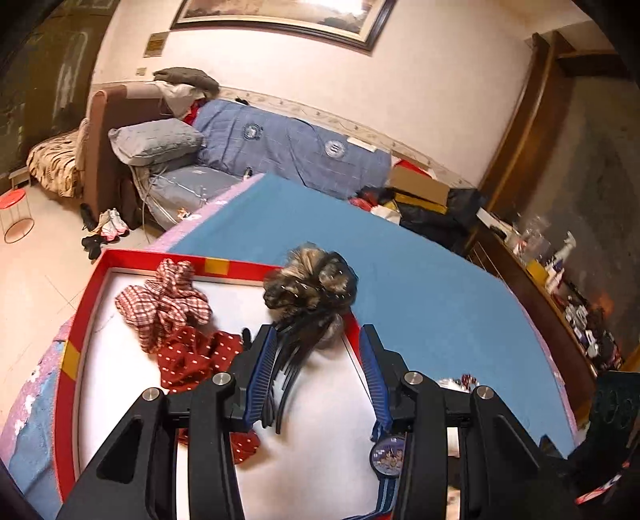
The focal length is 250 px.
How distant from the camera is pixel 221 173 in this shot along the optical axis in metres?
1.449

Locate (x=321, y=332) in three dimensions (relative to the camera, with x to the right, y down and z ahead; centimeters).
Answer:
(0.3, 5.8, 21.5)

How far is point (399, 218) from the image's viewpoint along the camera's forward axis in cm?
119.0

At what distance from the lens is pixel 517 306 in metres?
0.571

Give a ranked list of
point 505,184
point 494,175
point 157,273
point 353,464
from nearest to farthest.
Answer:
1. point 353,464
2. point 157,273
3. point 505,184
4. point 494,175

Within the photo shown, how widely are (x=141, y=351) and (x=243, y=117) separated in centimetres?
173.6

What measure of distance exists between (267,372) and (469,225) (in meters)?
1.597

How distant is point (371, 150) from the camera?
4.909ft

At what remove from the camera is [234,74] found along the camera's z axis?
1.434 metres

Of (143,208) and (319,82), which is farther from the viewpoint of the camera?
(319,82)

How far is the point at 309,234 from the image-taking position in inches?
16.70

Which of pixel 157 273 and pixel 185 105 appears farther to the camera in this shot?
pixel 185 105

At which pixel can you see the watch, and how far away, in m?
(387, 456), 0.149 m

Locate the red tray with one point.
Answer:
[74,355]

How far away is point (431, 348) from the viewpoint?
1.005 feet

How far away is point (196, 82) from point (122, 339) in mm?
1955

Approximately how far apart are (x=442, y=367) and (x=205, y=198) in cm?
122.3

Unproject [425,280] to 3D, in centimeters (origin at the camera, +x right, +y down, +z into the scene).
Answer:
(21.2, 2.6, 45.5)

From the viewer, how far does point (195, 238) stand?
296 millimetres
